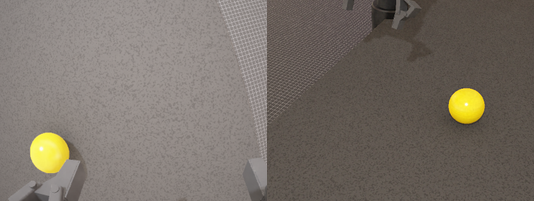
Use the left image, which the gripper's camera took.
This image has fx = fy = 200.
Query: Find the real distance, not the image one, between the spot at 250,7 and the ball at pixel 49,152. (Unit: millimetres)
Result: 1265 mm
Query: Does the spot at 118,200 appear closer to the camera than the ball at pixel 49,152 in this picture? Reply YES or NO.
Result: NO
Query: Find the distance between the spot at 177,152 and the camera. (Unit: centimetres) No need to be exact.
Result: 25 cm
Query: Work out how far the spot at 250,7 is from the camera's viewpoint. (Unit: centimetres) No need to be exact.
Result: 96 cm
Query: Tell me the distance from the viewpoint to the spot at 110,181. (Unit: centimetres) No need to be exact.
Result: 28 cm
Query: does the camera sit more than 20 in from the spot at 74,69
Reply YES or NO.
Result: NO
